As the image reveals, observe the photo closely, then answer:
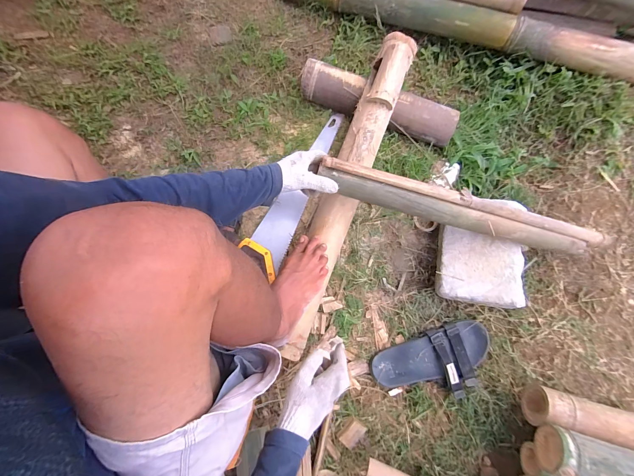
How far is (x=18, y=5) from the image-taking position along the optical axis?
0.892 meters

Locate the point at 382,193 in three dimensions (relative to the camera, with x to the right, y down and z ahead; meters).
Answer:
(0.135, -0.093, 0.590)

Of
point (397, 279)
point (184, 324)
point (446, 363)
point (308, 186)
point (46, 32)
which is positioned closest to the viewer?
point (184, 324)

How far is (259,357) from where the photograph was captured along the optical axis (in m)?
0.463

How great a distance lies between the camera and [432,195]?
59.2 cm

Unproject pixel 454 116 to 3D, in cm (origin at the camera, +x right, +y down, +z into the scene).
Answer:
(37.3, -32.9, 77.3)

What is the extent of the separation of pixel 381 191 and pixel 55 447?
1.821 ft

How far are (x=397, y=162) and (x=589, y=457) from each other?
69.6cm

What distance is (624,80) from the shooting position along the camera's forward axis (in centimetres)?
76.8

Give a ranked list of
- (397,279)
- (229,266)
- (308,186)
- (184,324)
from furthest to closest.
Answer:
(397,279)
(308,186)
(229,266)
(184,324)

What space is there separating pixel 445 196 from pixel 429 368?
39.8cm

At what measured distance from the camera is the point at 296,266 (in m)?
0.613

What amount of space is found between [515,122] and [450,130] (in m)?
0.232

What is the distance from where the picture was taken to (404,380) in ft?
2.178

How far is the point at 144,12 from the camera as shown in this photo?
914 mm

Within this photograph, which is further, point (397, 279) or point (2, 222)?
point (397, 279)

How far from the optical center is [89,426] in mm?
214

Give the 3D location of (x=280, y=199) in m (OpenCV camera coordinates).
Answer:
(-0.102, -0.108, 0.789)

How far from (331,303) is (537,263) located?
0.519 metres

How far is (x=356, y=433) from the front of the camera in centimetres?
65.0

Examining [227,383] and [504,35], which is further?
[504,35]

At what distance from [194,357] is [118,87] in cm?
94.6

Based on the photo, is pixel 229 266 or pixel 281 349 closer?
pixel 229 266
